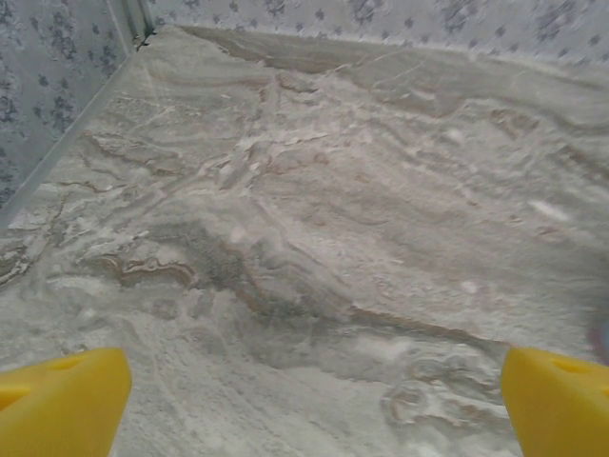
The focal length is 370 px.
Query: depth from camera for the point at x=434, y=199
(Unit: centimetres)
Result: 32.0 cm.
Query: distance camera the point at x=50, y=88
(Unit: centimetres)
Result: 40.2 cm.
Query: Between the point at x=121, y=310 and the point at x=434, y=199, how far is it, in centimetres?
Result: 25.8 cm.
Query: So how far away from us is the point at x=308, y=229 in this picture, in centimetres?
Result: 29.5 cm.
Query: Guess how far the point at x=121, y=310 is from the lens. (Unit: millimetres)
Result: 249 mm.
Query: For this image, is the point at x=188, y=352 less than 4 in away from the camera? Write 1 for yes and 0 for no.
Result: 0
